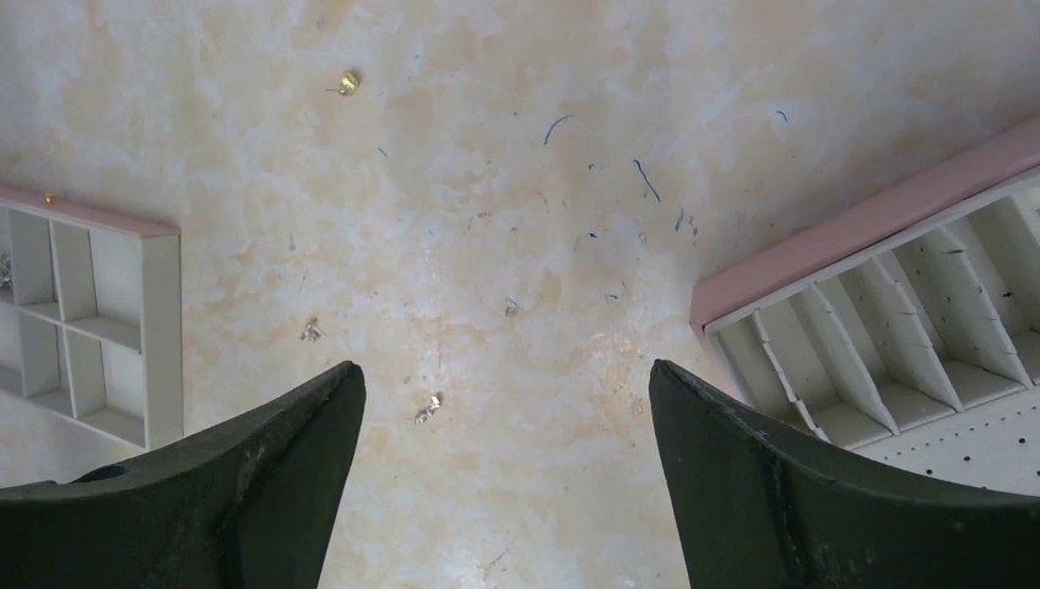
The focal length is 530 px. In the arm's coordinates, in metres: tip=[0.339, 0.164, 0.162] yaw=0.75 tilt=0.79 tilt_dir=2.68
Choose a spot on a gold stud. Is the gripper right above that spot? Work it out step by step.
Gold stud: pixel (348, 82)
Spot straight below the gripper: (602, 299)
Gap right in the picture ≈ -0.150 m
Gap up in the picture ≈ 0.121 m
Picture right, in the arm's axes = (cos(yaw), sin(yaw)) = (cos(0.75), sin(0.75)) = (0.732, 0.682)
Picture up, in the arm's axes = (-sin(yaw), cos(yaw)) = (-0.682, 0.732)
Move = gap right × picture right + gap up × picture up = -0.150 × (0.732, 0.682) + 0.121 × (-0.682, 0.732) = (-0.192, -0.014) m
New position = tip + move = (0.339, 0.164) + (-0.192, -0.014) = (0.147, 0.150) m
Distance to move = √((-0.192)² + (-0.014)²) = 0.193 m
Lined up (within 0.02 m)? 0.193 ≥ 0.02, so no
